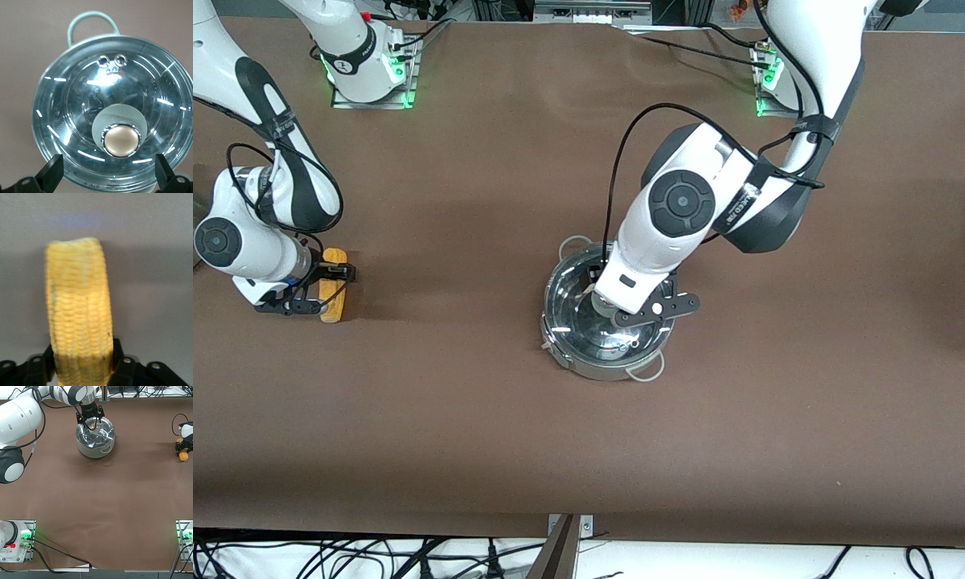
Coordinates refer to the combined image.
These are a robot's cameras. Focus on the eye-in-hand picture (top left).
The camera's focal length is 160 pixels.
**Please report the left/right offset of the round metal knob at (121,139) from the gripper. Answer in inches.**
right 0.5 inches

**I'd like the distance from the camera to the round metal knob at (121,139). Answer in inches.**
approximately 6.9 inches

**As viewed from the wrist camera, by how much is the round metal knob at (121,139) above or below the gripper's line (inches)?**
up 0.6 inches

